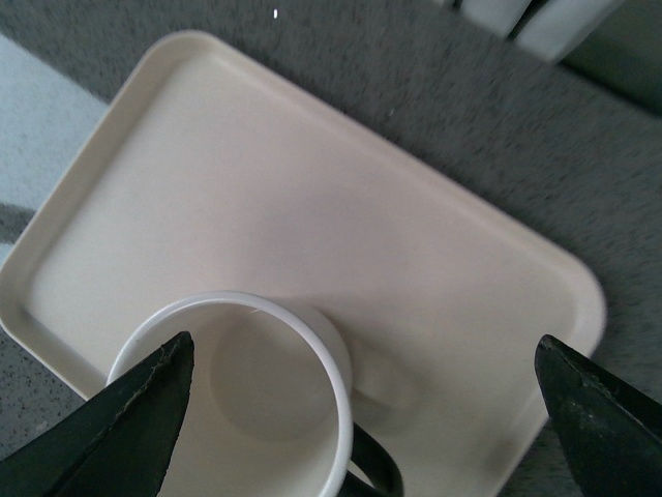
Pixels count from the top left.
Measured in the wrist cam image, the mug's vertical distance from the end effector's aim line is thirteen centimetres down.
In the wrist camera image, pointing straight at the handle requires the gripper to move down.
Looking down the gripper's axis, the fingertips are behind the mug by seven centimetres.
